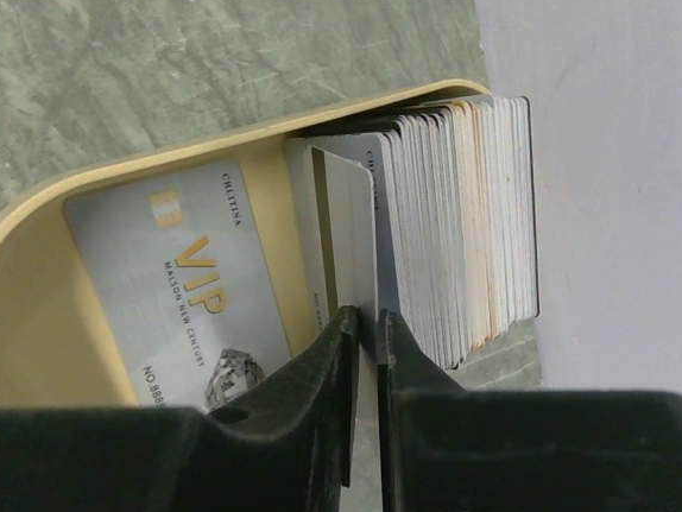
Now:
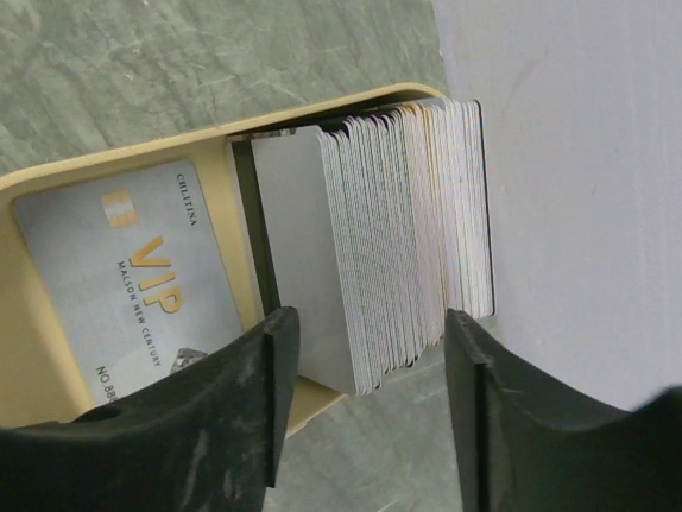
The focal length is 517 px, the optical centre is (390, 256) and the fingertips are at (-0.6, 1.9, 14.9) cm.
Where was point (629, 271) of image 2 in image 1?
[674, 271]
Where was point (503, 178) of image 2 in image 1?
[544, 176]
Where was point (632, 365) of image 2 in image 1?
[675, 366]
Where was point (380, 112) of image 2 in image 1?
[430, 110]
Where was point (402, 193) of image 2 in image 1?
[451, 193]
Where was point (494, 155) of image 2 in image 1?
[535, 151]
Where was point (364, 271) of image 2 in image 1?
[417, 271]
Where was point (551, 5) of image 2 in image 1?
out of view
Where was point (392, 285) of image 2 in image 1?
[441, 285]
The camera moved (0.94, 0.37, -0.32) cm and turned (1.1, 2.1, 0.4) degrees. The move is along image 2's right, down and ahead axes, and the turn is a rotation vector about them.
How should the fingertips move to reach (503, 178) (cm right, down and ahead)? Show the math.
In image 1: (544, 176)
Lens distortion: small
Corrected for the turn = (544, 176) rotated by (-1.1, -2.1, -0.4) degrees = (523, 186)
Disparity in x = 523 - 503 = 20 px
Pixels from centre = 523 - 390 = 133 px
Depth = (focal length × move right - pixels from centre × move ahead) / disparity = (517 × 0.94 - 133 × (-0.32)) / 20 = (485.98 - (-42.56)) / 20 = 528.54 / 20 = 26.4 cm
Right of the camera = (x - centre x) × depth / focal length = (503 - 390) × 26.4 / 517 = 5.8 cm
Down from the camera = (y - centre y) × depth / focal length = (178 - 256) × 26.4 / 517 = -4.0 cm
From the fingertips = (right, down, depth) - fingertips = (5.8, -4.0, 26.4) - (-0.6, 1.9, 14.9) = (6.4, -5.9, 11.5) cm
Would closing now pinch that exact spot? no
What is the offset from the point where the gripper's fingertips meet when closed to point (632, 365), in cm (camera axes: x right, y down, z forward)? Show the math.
In image 1: (675, 366)
Lens distortion: small
Corrected for the turn = (675, 366) rotated by (-1.1, -2.1, -0.4) degrees = (653, 372)
Disparity in x = 653 - 632 = 21 px
Pixels from centre = 653 - 390 = 263 px
Depth = (focal length × move right - pixels from centre × move ahead) / disparity = (517 × 0.94 - 263 × (-0.32)) / 21 = (485.98 - (-84.16)) / 21 = 570.14 / 21 = 27.1 cm
Right of the camera = (x - centre x) × depth / focal length = (632 - 390) × 27.1 / 517 = 12.7 cm
Down from the camera = (y - centre y) × depth / focal length = (365 - 256) × 27.1 / 517 = 5.7 cm
From the fingertips = (right, down, depth) - fingertips = (12.7, 5.7, 27.1) - (-0.6, 1.9, 14.9) = (13.3, 3.8, 12.2) cm
Would closing now pinch that exact spot? no
